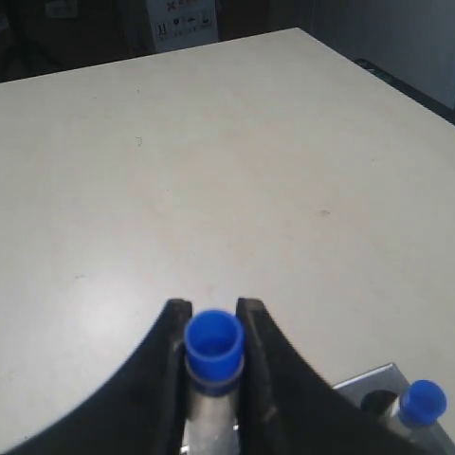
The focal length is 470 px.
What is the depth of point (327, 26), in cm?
132.6
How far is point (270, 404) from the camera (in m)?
0.072
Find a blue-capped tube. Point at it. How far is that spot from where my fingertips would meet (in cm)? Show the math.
Where the fingertips would meet: at (214, 332), depth ≈ 12.0 cm
Blue-capped tube: at (214, 332), depth ≈ 9.8 cm
Forward = object depth − fingertip depth = 9.8 − 12.0 = -2.2 cm
Right of the fingertips ≈ 0.0 cm
Down from the fingertips ≈ -0.6 cm
Distance = √(forward² + right² + down²) = √((-2.2)² + 0.0² + (-0.6)²) = 2.3 cm
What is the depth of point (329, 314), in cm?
32.0
